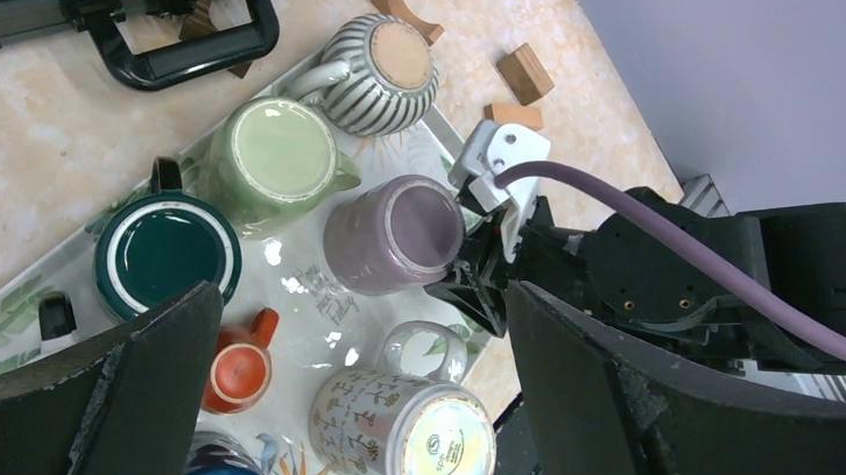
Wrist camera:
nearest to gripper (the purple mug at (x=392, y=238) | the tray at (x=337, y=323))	the purple mug
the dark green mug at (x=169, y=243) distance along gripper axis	4.0 inches
